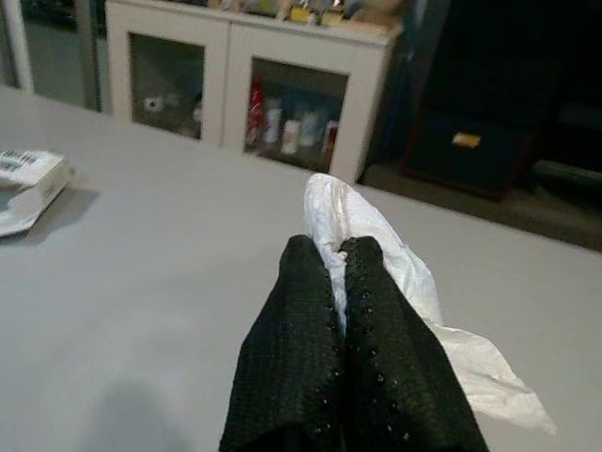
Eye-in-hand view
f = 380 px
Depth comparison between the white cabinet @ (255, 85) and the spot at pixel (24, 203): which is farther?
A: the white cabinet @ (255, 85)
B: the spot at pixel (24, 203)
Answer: A: the white cabinet @ (255, 85)
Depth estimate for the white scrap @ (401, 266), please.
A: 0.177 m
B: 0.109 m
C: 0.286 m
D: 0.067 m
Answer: B: 0.109 m
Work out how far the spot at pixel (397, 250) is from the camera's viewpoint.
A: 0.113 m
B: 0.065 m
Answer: A: 0.113 m
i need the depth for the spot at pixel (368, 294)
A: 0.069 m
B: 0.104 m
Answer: A: 0.069 m
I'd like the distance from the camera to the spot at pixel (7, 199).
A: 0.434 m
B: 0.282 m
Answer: B: 0.282 m
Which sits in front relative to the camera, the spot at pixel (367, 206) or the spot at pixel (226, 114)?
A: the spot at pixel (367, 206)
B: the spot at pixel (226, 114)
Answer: A: the spot at pixel (367, 206)
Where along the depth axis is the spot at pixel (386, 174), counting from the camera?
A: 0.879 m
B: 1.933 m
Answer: A: 0.879 m
